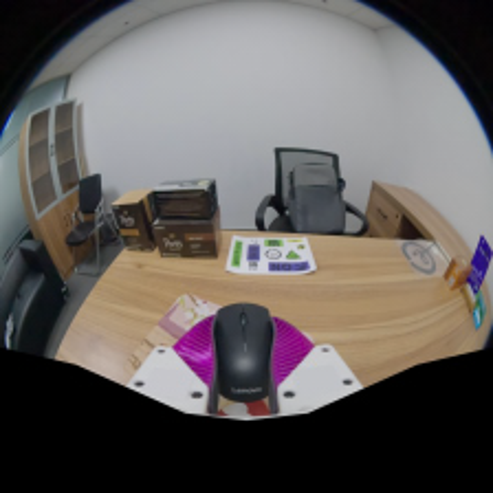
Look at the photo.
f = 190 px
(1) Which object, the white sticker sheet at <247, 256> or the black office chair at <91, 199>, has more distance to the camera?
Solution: The black office chair
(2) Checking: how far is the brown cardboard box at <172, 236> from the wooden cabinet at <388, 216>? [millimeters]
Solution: ~1164 mm
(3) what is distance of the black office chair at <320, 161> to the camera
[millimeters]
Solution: ~1078 mm
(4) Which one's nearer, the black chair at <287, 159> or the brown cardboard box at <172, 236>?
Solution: The brown cardboard box
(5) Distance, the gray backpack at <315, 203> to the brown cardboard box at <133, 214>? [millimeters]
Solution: ~893 mm
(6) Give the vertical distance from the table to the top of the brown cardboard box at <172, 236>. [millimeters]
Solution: ~94 mm
